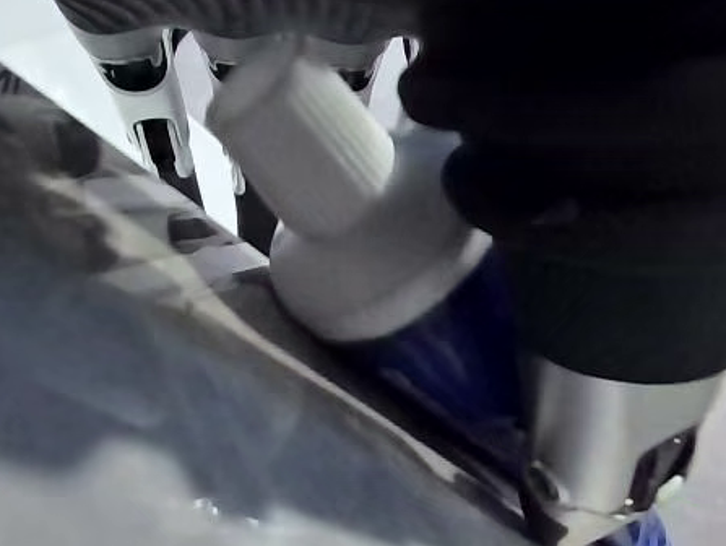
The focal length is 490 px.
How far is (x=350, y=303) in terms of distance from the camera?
0.09m

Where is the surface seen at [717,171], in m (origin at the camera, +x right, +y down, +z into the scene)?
(0.063, -0.018, 0.089)

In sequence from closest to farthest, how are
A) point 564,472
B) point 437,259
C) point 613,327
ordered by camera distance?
1. point 437,259
2. point 613,327
3. point 564,472

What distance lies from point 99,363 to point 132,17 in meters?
0.09

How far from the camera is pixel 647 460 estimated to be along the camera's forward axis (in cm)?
14.7

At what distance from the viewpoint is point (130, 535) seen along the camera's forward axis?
3.95 inches

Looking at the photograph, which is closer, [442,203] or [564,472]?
[442,203]

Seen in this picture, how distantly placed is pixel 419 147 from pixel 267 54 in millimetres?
36

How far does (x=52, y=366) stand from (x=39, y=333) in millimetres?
11

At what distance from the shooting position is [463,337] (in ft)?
0.24

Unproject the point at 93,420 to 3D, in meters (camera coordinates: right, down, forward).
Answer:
(-0.064, 0.035, 0.115)

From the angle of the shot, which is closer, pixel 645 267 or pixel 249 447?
pixel 645 267

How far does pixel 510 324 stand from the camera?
7.1 centimetres

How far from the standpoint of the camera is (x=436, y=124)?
0.06 meters

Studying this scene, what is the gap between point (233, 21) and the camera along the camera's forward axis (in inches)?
3.81

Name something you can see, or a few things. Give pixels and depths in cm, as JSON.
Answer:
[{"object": "white cap", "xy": [337, 199], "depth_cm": 8.3}]

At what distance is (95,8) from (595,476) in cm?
17.9

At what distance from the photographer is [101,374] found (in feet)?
0.41
